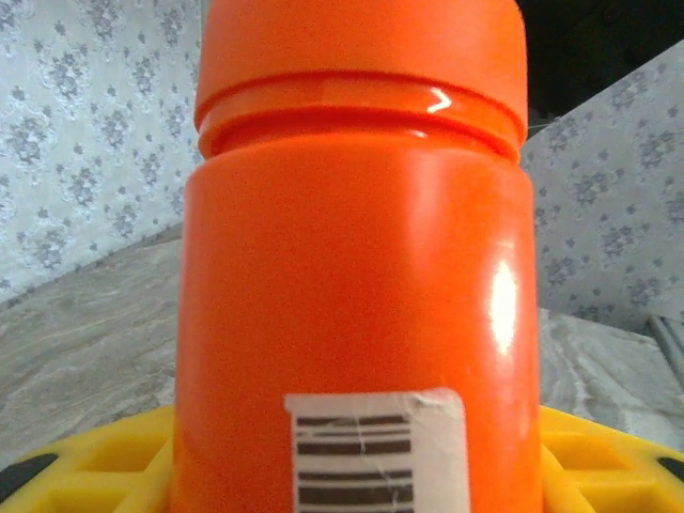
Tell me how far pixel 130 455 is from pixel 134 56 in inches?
24.35

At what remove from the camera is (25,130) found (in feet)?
1.454

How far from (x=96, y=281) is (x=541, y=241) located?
0.611 meters

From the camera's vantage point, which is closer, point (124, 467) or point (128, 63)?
point (124, 467)

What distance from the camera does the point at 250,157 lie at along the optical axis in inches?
1.98

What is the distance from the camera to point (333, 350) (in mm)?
47

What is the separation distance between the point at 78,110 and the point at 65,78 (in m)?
0.037

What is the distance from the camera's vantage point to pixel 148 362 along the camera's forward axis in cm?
39.7

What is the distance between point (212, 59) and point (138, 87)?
2.002 ft

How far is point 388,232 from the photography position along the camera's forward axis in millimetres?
47

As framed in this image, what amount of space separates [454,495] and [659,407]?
50.7 centimetres

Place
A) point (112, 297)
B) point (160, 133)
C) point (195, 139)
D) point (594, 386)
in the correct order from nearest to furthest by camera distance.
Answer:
1. point (594, 386)
2. point (112, 297)
3. point (160, 133)
4. point (195, 139)

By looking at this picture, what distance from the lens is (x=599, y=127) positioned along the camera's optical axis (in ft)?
1.803

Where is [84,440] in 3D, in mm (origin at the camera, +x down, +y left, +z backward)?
(29, 41, -66)

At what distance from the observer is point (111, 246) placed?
586 mm

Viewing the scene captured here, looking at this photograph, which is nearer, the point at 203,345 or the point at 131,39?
the point at 203,345

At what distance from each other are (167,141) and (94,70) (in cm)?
15.1

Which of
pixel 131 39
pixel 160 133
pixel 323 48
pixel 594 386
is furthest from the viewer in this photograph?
pixel 160 133

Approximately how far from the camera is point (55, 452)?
0.203ft

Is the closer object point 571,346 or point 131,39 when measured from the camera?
point 571,346

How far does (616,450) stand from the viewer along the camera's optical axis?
6.3 cm

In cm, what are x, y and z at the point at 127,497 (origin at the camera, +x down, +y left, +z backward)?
(3.1, 2.8, -5.4)

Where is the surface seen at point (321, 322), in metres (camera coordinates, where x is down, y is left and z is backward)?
(0.007, 0.003, -0.047)
